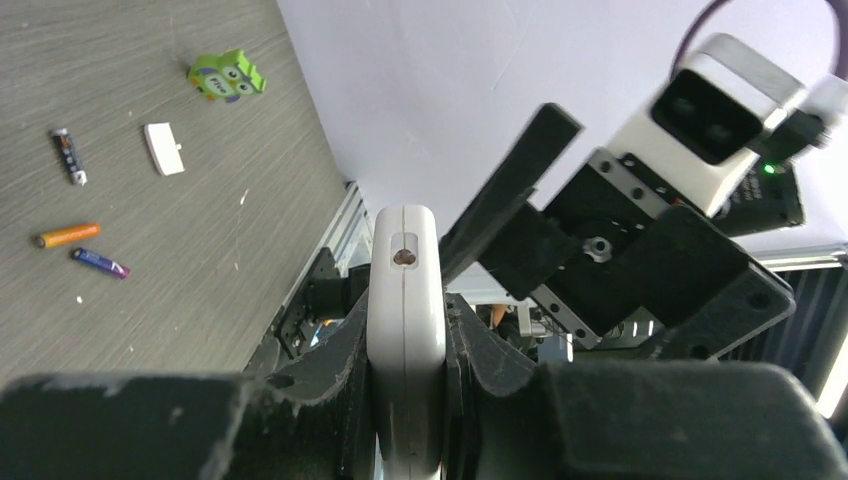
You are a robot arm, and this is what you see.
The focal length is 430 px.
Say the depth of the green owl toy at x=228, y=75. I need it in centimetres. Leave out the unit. 46.1
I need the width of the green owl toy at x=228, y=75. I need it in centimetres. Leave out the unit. 7.6
